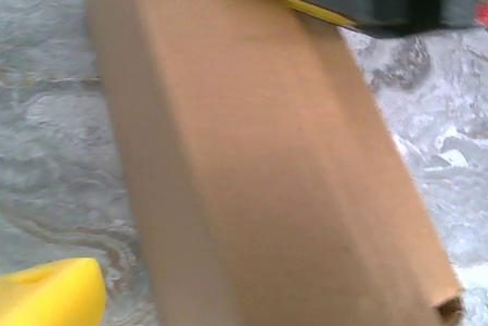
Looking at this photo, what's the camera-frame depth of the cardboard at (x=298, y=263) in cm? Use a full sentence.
The cardboard at (x=298, y=263) has a depth from the camera of 12.1 centimeters.

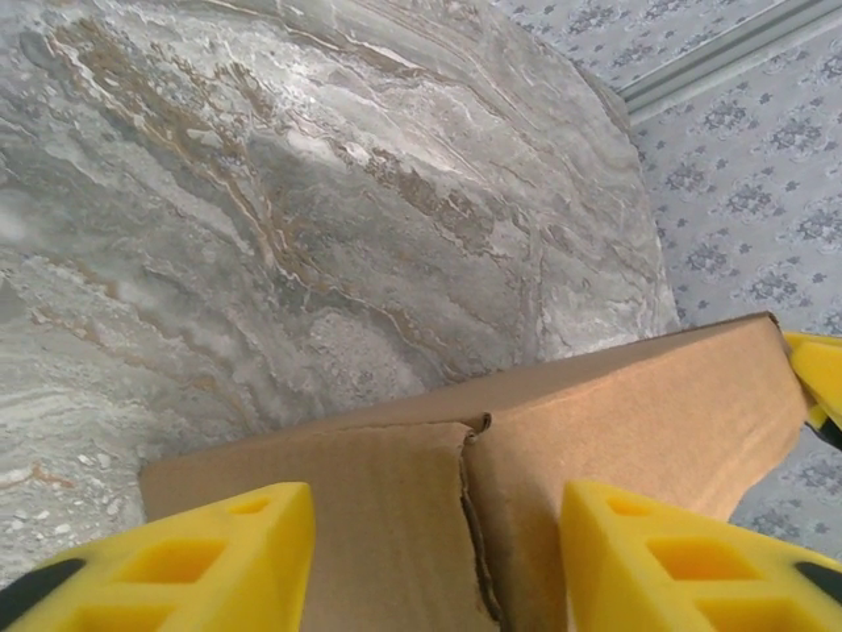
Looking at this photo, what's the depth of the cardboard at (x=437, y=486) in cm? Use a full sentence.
The cardboard at (x=437, y=486) has a depth from the camera of 8.8 centimeters.

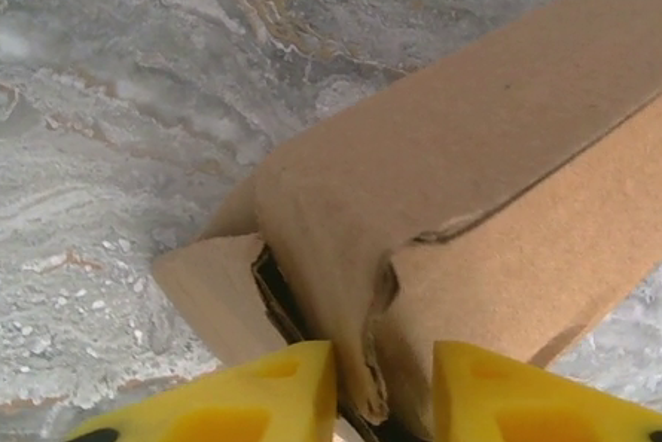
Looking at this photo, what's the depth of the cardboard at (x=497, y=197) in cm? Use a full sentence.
The cardboard at (x=497, y=197) has a depth from the camera of 8.3 centimeters.

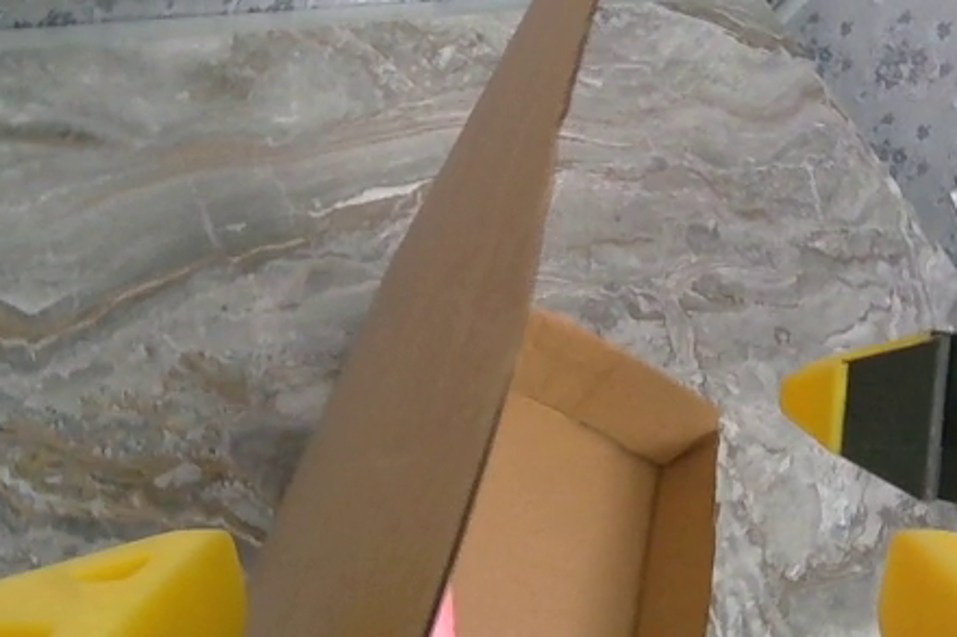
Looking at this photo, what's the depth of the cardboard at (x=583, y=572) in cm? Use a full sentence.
The cardboard at (x=583, y=572) has a depth from the camera of 37.8 centimeters.

